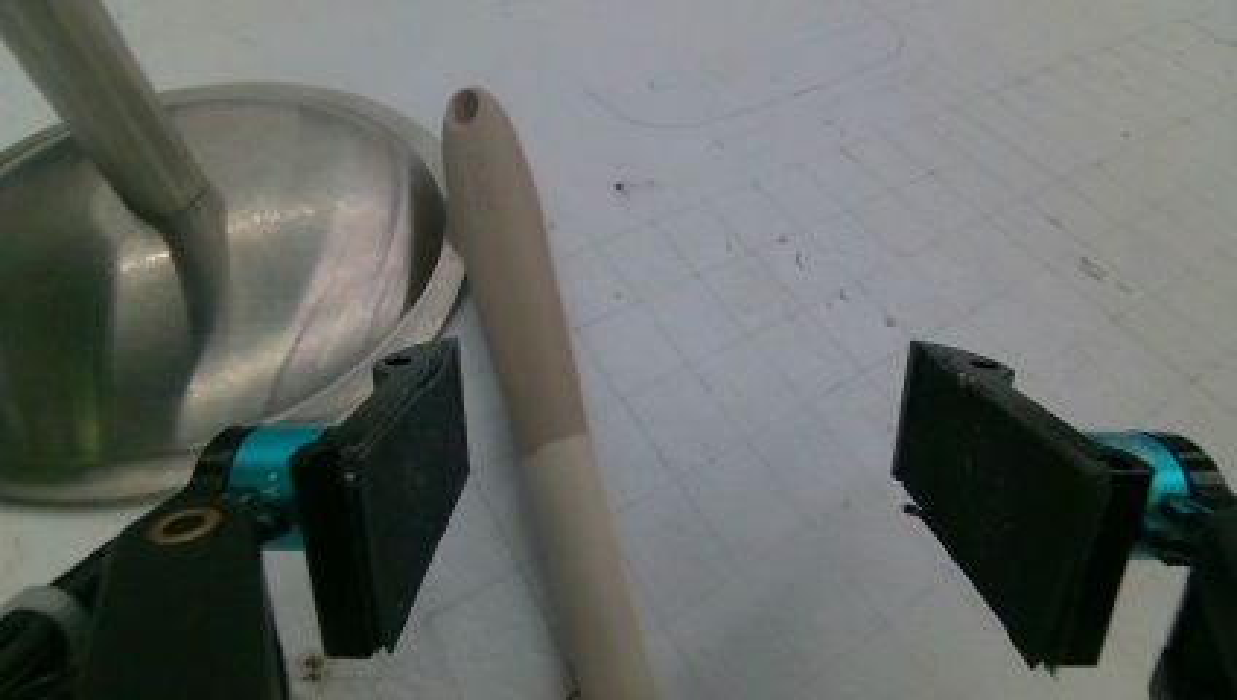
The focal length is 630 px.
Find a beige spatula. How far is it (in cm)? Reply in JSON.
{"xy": [529, 380], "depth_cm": 14.7}
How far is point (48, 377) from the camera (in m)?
0.138
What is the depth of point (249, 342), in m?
0.149
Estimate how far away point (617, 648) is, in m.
0.119
